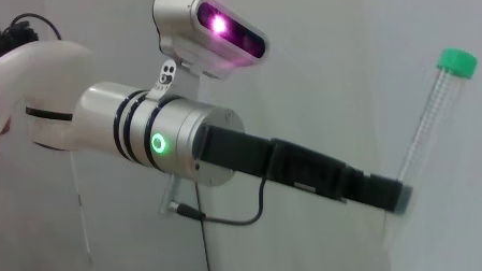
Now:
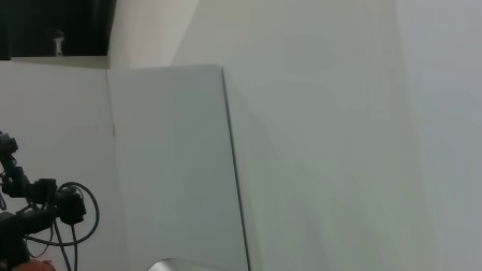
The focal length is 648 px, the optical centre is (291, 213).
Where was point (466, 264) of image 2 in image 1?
[405, 111]
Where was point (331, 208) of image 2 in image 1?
[274, 74]
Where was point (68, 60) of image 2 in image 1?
out of view
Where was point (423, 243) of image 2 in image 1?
[364, 104]
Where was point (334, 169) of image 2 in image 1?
[278, 33]
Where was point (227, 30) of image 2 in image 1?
out of view
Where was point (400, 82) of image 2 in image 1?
out of view
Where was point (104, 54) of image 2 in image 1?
out of view
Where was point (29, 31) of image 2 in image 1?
out of view
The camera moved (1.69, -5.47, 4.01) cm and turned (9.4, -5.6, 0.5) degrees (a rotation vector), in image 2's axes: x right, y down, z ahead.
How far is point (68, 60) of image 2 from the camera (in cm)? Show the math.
In image 1: out of view, so can't triangulate
Depth by eye ≈ 350.6 cm
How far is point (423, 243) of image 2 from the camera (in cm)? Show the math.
In image 1: (364, 104)
Lens distortion: small
Corrected for the turn = (364, 104) rotated by (-9.4, 5.6, -0.5) degrees = (427, 210)
Disparity in y = 210 - 243 = -33 px
Pixels from centre = 210 - 213 = -3 px
Depth = (focal length · move down - pixels from centre · move ahead) / disparity = (648 · (-5.47) - (-3) · 4.01) / (-33) = (-3544.56 - (-12.03)) / (-33) = -3532.53 / (-33) = 107.0 cm
